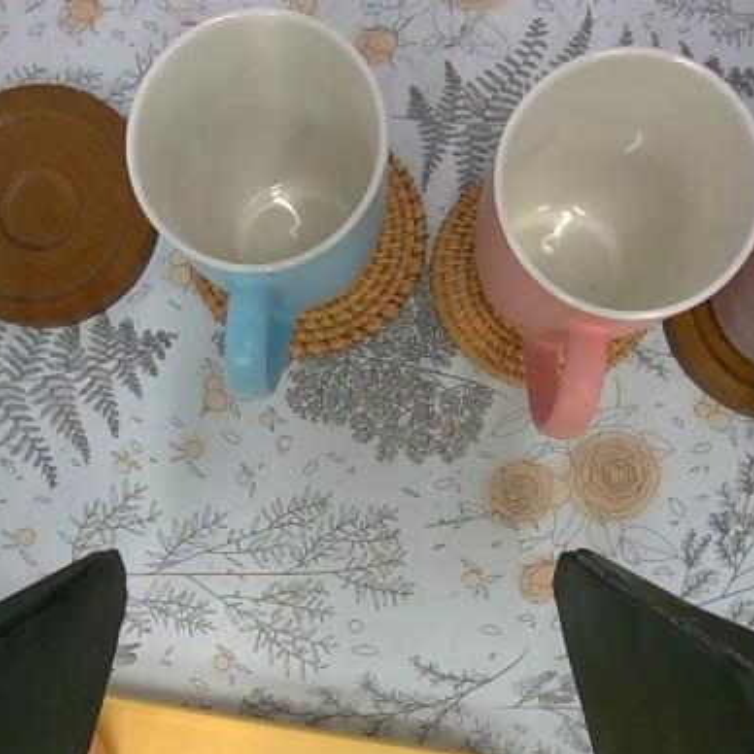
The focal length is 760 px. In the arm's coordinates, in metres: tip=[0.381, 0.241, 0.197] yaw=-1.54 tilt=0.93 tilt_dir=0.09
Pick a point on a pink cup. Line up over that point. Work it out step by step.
Pink cup: pixel (622, 205)
Going straight down, the gripper lands at: (375, 539)
Gap right in the image ≈ 0.100 m
Gap up in the image ≈ 0.134 m
Image right, in the arm's axes = (cos(yaw), sin(yaw)) = (cos(-1.54), sin(-1.54)) = (0.031, -1.000)
Image up, in the arm's axes = (-sin(yaw), cos(yaw)) = (1.000, 0.031)
Move = gap right × image right + gap up × image up = 0.100 × (0.031, -1.000) + 0.134 × (1.000, 0.031) = (0.137, -0.096) m
Target = tip + move = (0.381, 0.241) + (0.137, -0.096) = (0.518, 0.145) m
Length of the move = √(0.137² + (-0.096)²) = 0.167 m
Lined up before the move (within 0.02 m)? 0.167 ≥ 0.02, so no
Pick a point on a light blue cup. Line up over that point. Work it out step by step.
Light blue cup: pixel (255, 146)
Going straight down, the gripper lands at: (375, 539)
Gap right in the image ≈ -0.046 m
Gap up in the image ≈ 0.157 m
Image right, in the arm's axes = (cos(yaw), sin(yaw)) = (cos(-1.54), sin(-1.54)) = (0.031, -1.000)
Image up, in the arm's axes = (-sin(yaw), cos(yaw)) = (1.000, 0.031)
Move = gap right × image right + gap up × image up = -0.046 × (0.031, -1.000) + 0.157 × (1.000, 0.031) = (0.156, 0.051) m
Target = tip + move = (0.381, 0.241) + (0.156, 0.051) = (0.537, 0.292) m
Length of the move = √(0.156² + 0.051²) = 0.164 m
Lined up before the move (within 0.02 m)? 0.164 ≥ 0.02, so no
